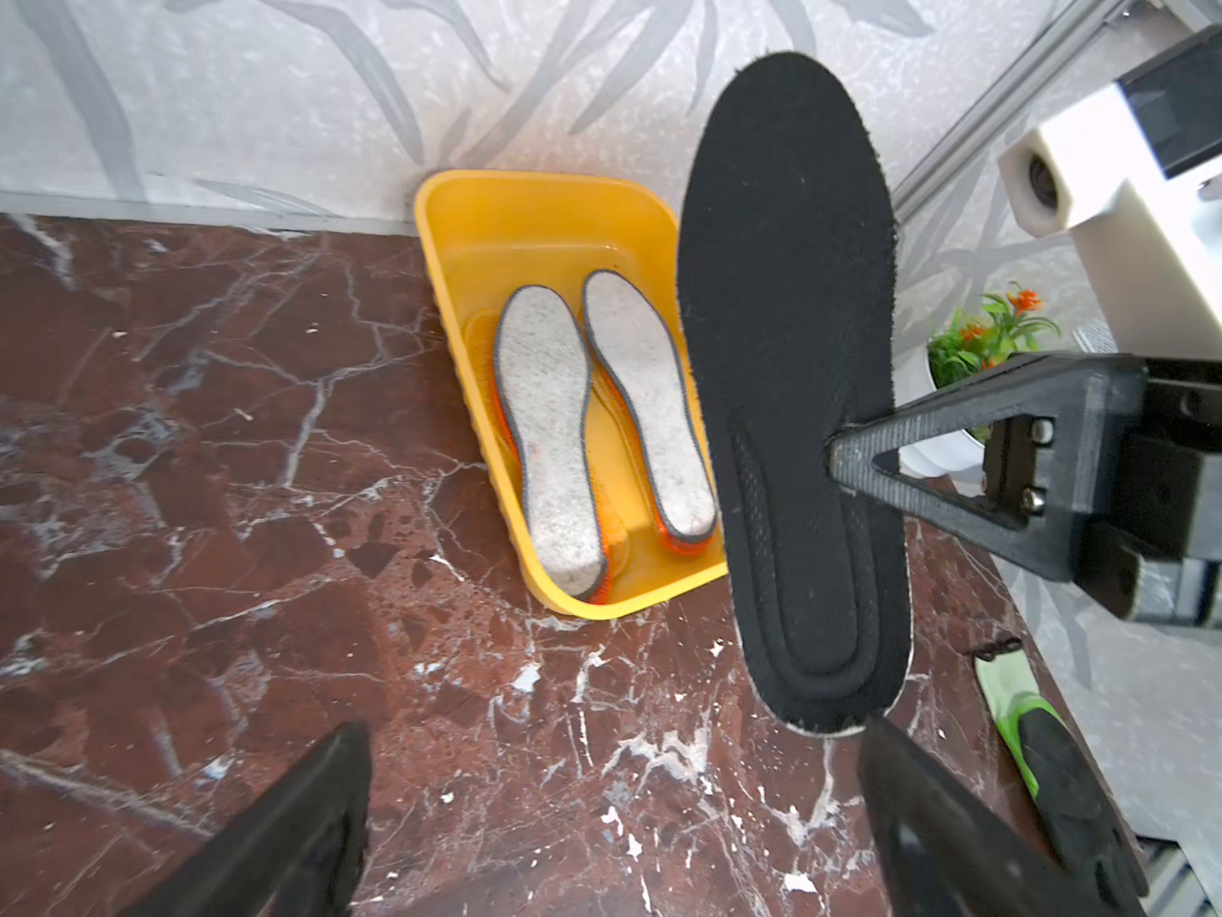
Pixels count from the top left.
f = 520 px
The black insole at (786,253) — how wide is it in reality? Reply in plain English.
From the image, the width of the black insole at (786,253) is estimated at 6.9 centimeters.
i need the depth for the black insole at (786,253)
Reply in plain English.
The black insole at (786,253) sits 19.1 centimeters from the camera.
